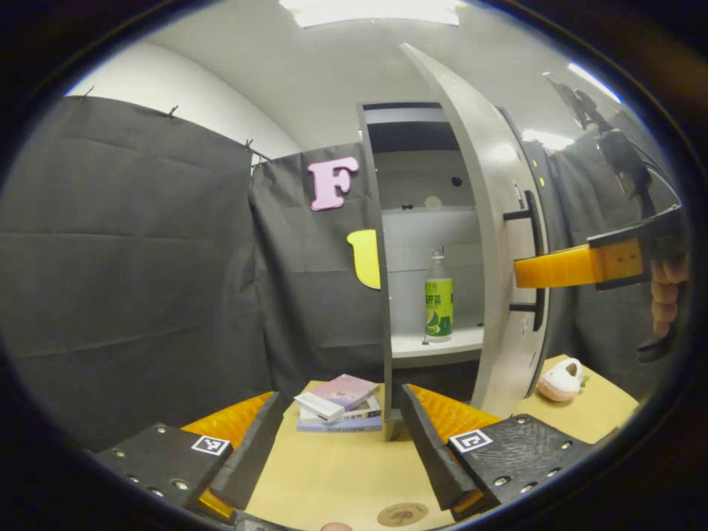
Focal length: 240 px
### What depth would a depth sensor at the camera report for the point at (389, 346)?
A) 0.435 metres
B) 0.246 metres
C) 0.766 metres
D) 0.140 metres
A) 0.435 metres

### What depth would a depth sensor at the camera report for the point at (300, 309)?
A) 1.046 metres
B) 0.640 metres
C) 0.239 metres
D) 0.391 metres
A) 1.046 metres

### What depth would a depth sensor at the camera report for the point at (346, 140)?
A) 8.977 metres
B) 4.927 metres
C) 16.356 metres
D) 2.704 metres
D) 2.704 metres

